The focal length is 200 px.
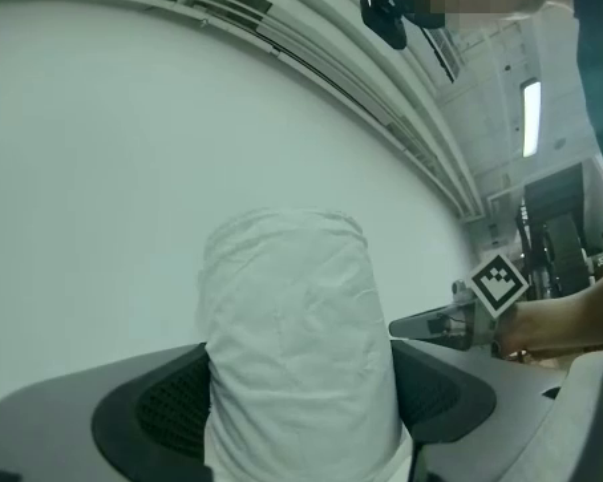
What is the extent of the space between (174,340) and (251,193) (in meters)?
0.46

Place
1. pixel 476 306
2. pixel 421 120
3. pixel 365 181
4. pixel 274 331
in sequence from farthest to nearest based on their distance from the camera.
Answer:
pixel 421 120
pixel 365 181
pixel 476 306
pixel 274 331

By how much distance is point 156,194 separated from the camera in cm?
43.0

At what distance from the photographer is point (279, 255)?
73 millimetres

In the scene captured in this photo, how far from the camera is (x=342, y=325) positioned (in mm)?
66

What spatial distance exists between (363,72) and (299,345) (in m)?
1.69

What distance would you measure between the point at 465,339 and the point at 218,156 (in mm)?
732

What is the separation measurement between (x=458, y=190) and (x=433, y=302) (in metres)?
2.04

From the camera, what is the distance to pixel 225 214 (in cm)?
53.1

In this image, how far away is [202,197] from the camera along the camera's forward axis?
0.51 metres

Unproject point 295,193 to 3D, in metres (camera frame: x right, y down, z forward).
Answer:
(-0.022, -0.176, 0.726)

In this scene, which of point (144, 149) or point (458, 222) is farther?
point (458, 222)

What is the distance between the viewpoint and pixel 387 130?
1.51m

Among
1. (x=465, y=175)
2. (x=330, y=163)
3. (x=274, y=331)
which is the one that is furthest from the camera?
(x=465, y=175)

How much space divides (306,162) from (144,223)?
2.142 feet

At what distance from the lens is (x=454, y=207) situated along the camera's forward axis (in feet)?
9.85

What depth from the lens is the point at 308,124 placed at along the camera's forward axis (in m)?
0.97

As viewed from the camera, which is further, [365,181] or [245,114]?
[365,181]

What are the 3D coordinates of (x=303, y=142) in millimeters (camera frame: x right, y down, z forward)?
(9, -455, 878)

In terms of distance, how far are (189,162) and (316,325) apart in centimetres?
60.8

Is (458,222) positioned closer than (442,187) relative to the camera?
No

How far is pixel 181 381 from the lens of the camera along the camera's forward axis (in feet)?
0.17

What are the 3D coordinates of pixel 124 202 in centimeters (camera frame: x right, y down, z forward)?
(-41.4, -9.5, 37.6)
